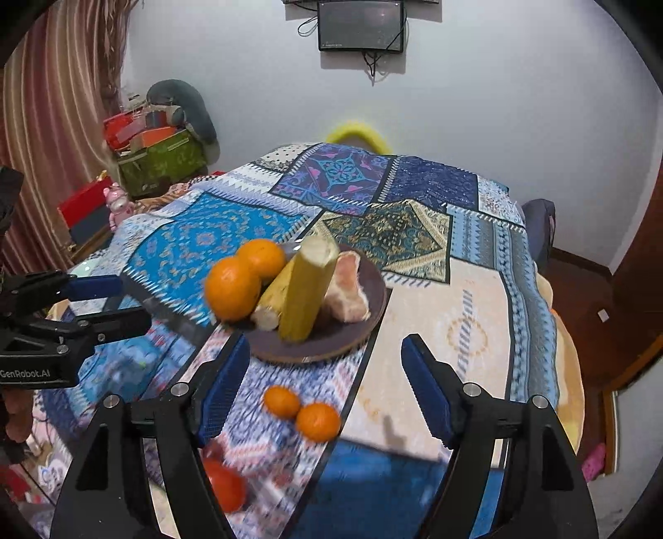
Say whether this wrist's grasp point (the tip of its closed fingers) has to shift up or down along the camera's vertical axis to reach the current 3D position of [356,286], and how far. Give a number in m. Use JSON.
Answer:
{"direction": "up", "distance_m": 0.023}

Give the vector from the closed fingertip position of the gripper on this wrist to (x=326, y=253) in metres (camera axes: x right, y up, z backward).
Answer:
(0.001, 0.052, -0.068)

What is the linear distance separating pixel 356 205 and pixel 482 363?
34.9 centimetres

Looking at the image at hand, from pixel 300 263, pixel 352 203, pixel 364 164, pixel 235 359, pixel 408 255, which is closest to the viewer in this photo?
pixel 235 359

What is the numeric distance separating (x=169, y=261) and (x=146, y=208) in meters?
0.68

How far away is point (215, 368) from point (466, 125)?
135.6cm

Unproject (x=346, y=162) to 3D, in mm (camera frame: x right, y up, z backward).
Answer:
(51, 259, -551)

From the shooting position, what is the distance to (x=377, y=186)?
509mm

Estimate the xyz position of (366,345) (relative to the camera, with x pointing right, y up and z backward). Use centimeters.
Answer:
(4.3, -7.3, -25.5)

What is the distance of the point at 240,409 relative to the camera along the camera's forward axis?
0.20m

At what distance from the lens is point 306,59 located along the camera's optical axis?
0.94 metres

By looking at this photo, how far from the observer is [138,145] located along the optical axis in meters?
1.00

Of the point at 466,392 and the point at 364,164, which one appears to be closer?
the point at 466,392

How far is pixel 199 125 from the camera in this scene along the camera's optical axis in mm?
1201

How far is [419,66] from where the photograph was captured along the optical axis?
824 millimetres

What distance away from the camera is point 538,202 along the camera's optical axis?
941 mm

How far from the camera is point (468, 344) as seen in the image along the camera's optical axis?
0.24m

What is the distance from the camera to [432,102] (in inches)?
36.70

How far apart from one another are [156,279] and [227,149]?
4.552ft

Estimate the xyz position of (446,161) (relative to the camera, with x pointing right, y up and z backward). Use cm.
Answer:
(62.8, 57.8, -111.3)

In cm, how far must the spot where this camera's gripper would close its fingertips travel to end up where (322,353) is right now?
10.6

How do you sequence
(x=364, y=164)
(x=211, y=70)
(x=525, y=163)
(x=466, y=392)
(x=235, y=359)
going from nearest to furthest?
1. (x=466, y=392)
2. (x=235, y=359)
3. (x=364, y=164)
4. (x=525, y=163)
5. (x=211, y=70)

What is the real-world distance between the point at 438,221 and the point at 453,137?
94.0cm

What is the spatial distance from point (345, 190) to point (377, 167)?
4.45 inches

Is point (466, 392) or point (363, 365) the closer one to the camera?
point (466, 392)

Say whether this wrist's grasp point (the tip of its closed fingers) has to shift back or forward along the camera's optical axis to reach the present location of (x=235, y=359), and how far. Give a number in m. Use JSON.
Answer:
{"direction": "back", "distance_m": 0.033}

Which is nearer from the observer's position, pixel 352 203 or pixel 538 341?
pixel 538 341
